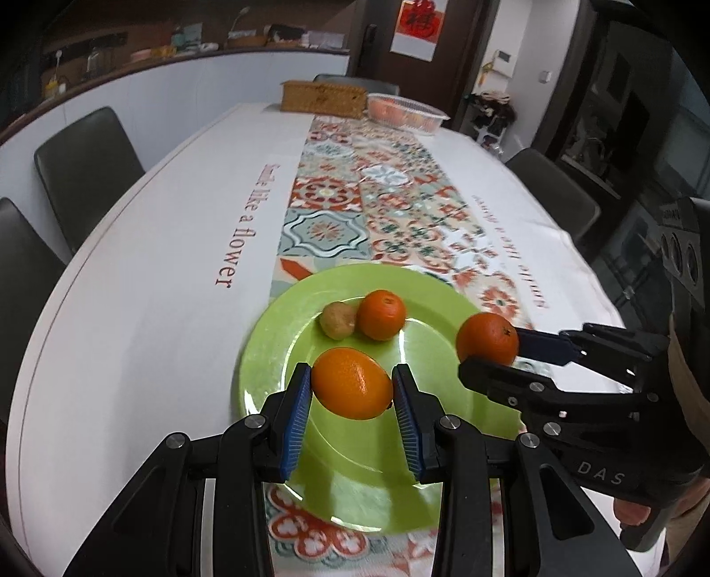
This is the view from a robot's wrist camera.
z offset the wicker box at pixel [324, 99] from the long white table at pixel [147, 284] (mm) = 421
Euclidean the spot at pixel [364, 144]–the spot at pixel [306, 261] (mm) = 406
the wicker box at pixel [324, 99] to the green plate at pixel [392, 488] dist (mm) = 875
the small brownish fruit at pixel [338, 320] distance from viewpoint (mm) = 199
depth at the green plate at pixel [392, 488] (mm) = 143
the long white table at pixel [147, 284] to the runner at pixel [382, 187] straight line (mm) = 353
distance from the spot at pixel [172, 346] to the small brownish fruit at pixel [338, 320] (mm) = 140
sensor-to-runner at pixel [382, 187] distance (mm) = 402
